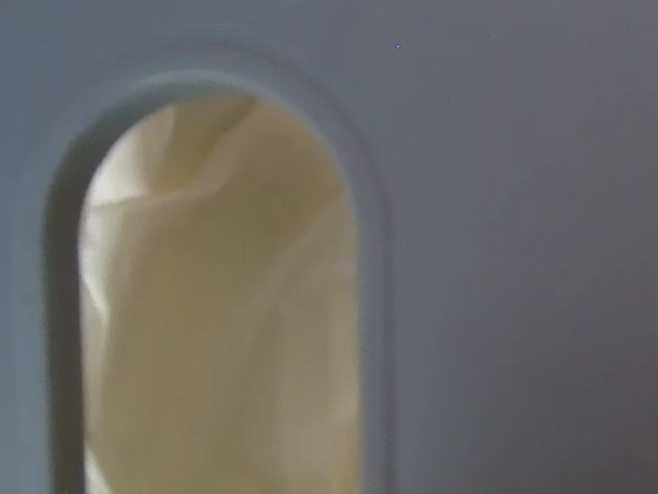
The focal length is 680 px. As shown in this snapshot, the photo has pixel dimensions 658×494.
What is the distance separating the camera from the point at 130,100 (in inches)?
3.20

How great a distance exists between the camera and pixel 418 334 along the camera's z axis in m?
0.068

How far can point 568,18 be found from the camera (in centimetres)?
6.7

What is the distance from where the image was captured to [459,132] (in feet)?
0.228

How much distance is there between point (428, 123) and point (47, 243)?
1.55 inches

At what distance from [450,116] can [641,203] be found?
21 mm

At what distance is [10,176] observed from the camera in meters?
0.083

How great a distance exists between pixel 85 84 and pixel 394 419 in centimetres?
4.3

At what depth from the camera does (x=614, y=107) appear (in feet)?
0.214

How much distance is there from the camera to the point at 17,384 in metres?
0.081

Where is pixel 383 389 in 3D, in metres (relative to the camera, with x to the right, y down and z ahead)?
(0.005, 0.013, 0.069)

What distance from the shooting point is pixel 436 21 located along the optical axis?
0.071 metres

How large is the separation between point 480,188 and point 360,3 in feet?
0.068

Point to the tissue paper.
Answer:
[218, 379]

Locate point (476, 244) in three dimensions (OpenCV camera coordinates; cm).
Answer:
(1.4, 0.0, 6.8)
